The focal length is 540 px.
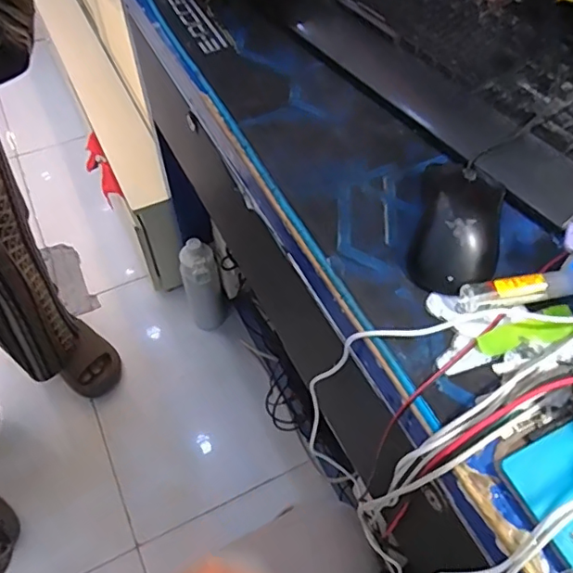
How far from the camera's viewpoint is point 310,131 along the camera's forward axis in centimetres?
52.2

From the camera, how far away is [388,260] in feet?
1.423

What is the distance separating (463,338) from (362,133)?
232 mm

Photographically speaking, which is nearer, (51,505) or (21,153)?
(51,505)

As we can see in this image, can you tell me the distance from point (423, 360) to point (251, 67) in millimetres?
380

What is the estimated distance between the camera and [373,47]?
0.559 metres

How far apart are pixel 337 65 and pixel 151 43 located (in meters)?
0.241

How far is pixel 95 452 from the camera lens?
1.252m

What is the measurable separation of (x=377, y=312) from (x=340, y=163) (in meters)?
0.162

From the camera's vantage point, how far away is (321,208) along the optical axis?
1.525 feet

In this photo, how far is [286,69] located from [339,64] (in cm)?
5.9

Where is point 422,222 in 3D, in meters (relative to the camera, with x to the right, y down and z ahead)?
(0.108, -0.051, 0.429)

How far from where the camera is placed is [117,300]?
54.91 inches

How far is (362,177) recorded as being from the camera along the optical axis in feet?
1.587

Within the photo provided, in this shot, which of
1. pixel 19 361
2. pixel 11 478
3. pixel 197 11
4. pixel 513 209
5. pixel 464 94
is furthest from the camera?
pixel 11 478

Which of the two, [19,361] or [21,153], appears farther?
[21,153]

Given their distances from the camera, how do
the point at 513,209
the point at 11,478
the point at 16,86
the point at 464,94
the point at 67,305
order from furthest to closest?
1. the point at 16,86
2. the point at 67,305
3. the point at 11,478
4. the point at 464,94
5. the point at 513,209

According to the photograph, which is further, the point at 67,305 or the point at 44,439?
the point at 67,305

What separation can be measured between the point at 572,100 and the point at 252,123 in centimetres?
29.9

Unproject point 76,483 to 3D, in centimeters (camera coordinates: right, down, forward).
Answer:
(-48.3, 45.3, 123.6)

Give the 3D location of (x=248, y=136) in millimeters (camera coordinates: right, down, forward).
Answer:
(-36, -144, 517)

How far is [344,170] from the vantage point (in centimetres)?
49.0

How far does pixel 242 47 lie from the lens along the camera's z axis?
1.978 ft
